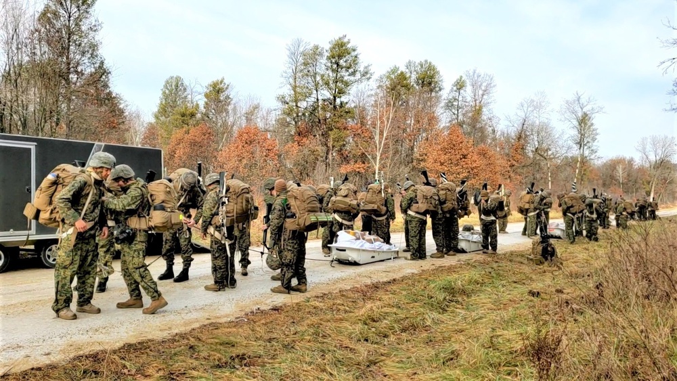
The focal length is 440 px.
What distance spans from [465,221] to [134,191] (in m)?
23.4

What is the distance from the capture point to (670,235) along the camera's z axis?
8.00 metres

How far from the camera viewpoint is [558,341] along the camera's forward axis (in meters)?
4.02

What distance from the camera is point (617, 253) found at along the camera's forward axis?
8047 millimetres

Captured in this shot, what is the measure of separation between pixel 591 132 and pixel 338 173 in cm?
3571

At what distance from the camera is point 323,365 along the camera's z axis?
14.6 feet

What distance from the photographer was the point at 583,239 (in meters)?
17.8

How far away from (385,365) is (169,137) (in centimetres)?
4733

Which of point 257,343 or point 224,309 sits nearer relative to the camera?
point 257,343

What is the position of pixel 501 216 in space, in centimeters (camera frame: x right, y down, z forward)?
(533, 86, 1434)

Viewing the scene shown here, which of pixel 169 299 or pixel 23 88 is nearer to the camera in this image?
pixel 169 299

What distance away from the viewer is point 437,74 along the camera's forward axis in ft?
150

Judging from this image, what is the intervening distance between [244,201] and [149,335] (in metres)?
3.46

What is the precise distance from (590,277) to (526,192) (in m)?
11.4

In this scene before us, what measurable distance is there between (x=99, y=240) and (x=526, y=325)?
7.01 metres

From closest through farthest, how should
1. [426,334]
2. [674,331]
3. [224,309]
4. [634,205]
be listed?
1. [674,331]
2. [426,334]
3. [224,309]
4. [634,205]

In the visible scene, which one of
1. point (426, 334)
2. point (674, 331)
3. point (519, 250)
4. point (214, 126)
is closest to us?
point (674, 331)

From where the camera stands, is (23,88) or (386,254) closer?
(386,254)

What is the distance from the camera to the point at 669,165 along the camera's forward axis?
63.6 m

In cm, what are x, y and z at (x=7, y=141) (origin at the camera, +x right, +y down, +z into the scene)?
(-744, -110, 990)

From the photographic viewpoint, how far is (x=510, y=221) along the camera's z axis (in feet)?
96.2

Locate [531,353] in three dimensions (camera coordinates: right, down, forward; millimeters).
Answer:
(1805, 1523, 4105)

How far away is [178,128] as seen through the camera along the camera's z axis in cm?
4600
